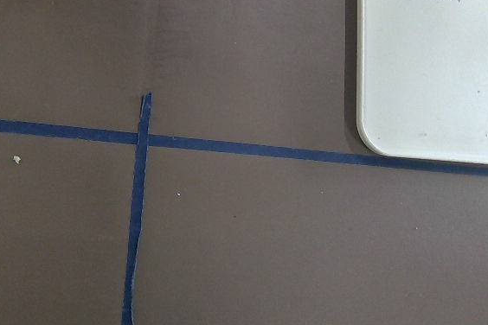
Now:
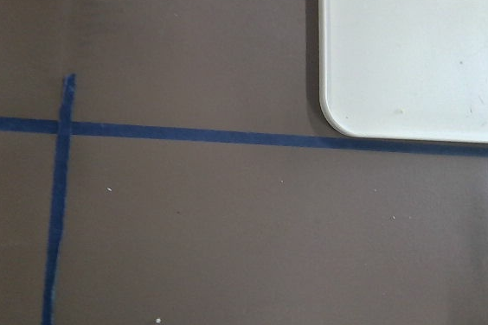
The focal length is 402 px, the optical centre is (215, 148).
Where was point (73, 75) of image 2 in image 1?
[150, 94]
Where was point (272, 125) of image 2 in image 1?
[315, 143]
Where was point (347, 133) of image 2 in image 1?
[379, 152]
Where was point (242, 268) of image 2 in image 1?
[287, 267]
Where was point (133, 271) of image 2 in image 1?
[196, 266]
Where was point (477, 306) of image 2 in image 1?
[486, 309]
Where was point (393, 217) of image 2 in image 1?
[416, 227]
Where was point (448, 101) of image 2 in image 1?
[466, 126]
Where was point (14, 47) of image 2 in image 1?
[102, 68]
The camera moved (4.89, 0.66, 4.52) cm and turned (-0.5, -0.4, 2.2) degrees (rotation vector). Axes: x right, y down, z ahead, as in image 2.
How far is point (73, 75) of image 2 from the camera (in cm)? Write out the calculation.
Same point in image 1: (150, 94)
Lens distortion: small
Corrected for the turn = (150, 94) rotated by (0.5, 0.4, -2.2) degrees = (151, 93)
Shift in x = 151 - 73 = 78 px
Pixels from centre = 151 - 215 = -64 px
Depth = (focal length * move right - pixels from centre * move ahead) / shift = (402 * 4.89 - (-64) * 4.52) / 78 = (1965.78 - (-289.28)) / 78 = 2255.06 / 78 = 28.9 cm
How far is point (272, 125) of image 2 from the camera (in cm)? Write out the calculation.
Same point in image 1: (315, 143)
Lens distortion: small
Corrected for the turn = (315, 143) rotated by (0.5, 0.4, -2.2) degrees = (318, 136)
Shift in x = 318 - 272 = 46 px
Pixels from centre = 318 - 215 = 103 px
Depth = (focal length * move right - pixels from centre * move ahead) / shift = (402 * 4.89 - 103 * 4.52) / 46 = (1965.78 - 465.56) / 46 = 1500.22 / 46 = 32.6 cm
